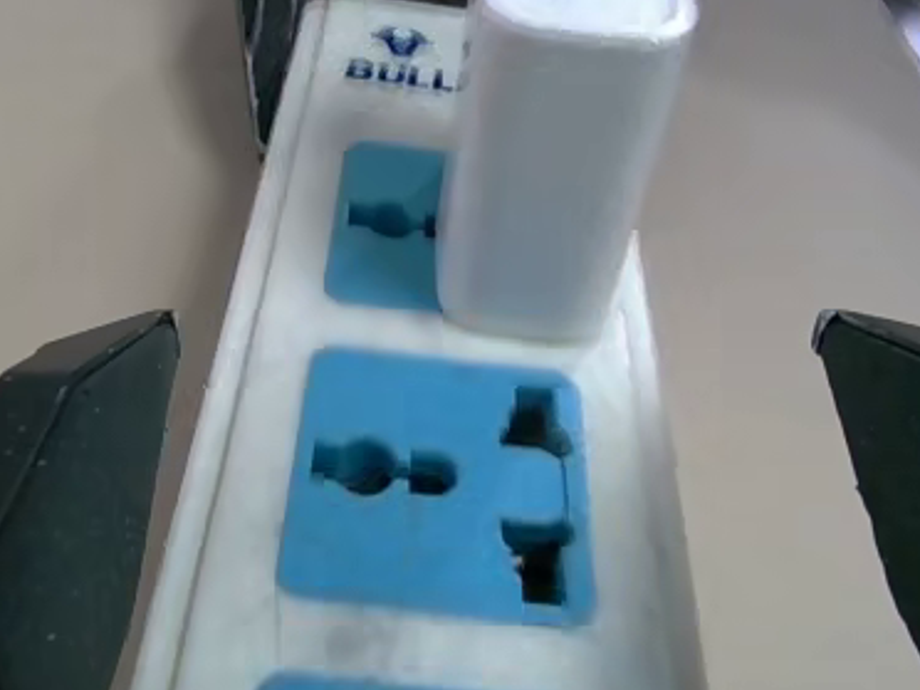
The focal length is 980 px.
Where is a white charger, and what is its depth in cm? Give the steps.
Location: (565, 97)
Endpoints: (461, 92), (667, 117)
Size in pixels = sqrt((667 - 461)^2 + (117 - 92)^2) = 208 px
Real size: about 2.2 cm
Distance from the camera = focal length * real size / size in pixels = 980 * 2.2 / 208 = 10.4 cm
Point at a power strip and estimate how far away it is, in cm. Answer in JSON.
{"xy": [453, 594], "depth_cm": 10.1}
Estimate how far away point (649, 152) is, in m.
0.105
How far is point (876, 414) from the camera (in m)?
0.092
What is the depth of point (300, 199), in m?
0.140
